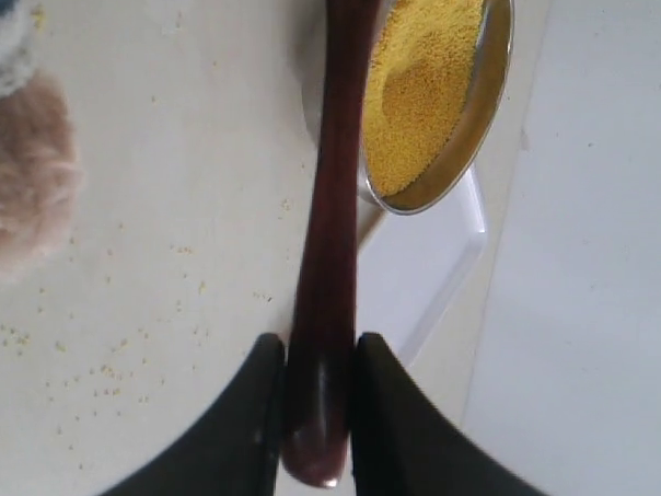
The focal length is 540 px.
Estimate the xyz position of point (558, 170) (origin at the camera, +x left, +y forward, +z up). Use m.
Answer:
(-0.226, 0.540, 0.077)

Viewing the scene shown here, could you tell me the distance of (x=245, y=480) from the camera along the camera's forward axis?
2.64 inches

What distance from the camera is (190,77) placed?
0.782 feet

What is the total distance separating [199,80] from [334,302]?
0.171 meters

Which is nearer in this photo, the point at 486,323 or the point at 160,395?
the point at 160,395

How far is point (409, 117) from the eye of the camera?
0.311 m

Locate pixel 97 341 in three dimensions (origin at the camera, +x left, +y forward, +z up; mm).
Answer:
(108, 253, -43)

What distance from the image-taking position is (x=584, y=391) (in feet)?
2.010

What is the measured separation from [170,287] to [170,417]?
8.4cm

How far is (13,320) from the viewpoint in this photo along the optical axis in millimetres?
219

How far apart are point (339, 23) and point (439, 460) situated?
8.4 centimetres

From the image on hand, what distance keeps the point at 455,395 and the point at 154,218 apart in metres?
0.551

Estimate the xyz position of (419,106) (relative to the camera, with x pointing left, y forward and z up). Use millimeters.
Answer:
(-52, 317, 83)

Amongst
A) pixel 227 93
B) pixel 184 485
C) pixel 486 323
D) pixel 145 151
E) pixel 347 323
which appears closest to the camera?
pixel 184 485

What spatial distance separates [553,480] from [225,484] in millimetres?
733

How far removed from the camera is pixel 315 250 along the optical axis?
0.356 feet

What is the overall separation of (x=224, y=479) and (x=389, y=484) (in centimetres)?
2.1

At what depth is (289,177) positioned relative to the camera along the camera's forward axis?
312 mm

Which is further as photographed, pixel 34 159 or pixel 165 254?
pixel 165 254

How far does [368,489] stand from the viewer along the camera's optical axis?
0.093m

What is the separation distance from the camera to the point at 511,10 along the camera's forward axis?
30.0 centimetres

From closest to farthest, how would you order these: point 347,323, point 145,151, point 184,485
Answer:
point 184,485
point 347,323
point 145,151

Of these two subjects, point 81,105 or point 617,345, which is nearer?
point 81,105
